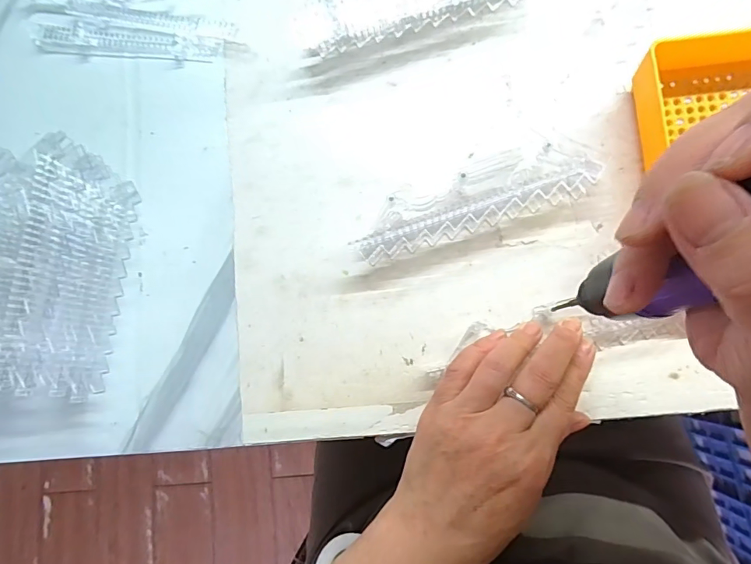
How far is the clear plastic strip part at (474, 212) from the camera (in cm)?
31.3
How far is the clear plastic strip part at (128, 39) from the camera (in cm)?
36.9
